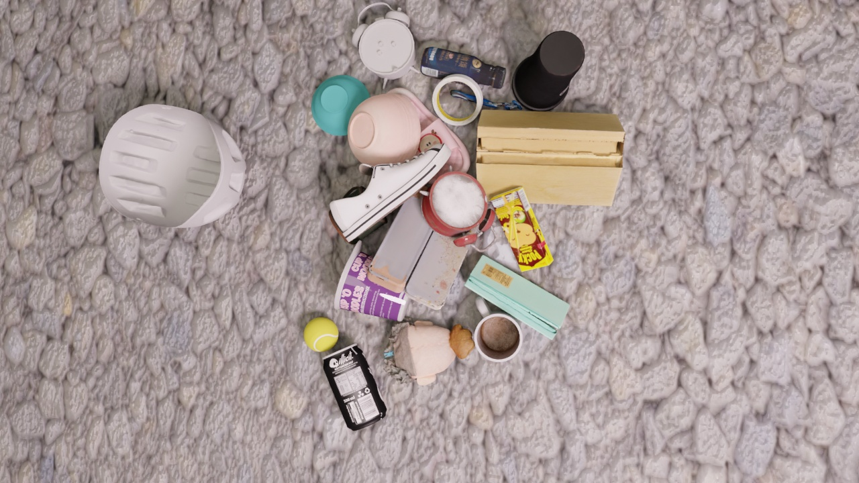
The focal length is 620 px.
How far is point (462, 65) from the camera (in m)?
1.131
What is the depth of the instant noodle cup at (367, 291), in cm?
113.4
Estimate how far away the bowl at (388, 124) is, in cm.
113.5
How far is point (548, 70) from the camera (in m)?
1.007
